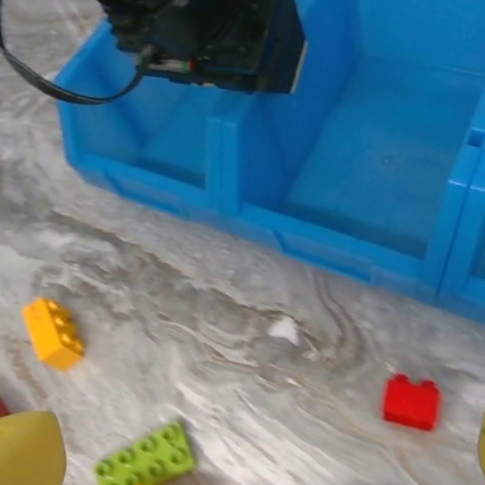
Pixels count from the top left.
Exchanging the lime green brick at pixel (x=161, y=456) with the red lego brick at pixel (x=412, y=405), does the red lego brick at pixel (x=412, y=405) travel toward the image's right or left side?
Left.
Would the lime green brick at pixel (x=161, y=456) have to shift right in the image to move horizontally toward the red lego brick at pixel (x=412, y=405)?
Yes.
